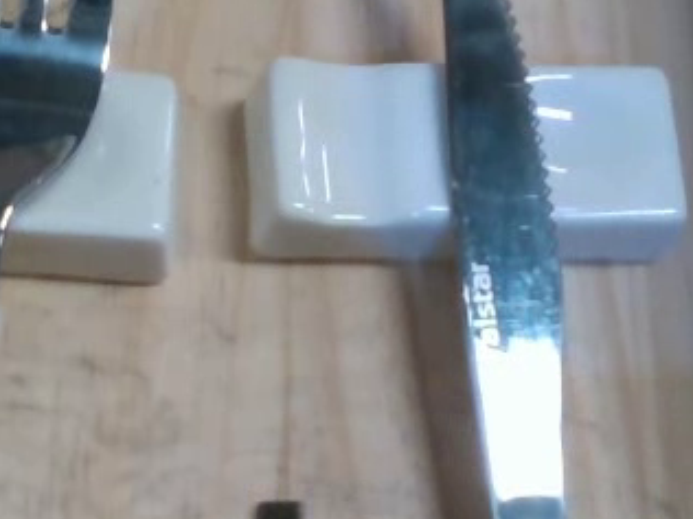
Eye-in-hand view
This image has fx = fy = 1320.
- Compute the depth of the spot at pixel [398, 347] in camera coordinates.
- Approximately 22.7cm.
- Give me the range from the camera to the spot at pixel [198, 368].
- Maybe 21.9cm.
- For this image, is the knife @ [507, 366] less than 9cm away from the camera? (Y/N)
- N.
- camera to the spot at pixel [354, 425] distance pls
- That's 22.0cm.
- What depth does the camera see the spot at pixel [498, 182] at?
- It's 22.4cm away.
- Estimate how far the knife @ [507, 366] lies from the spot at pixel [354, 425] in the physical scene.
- About 2.7cm apart.
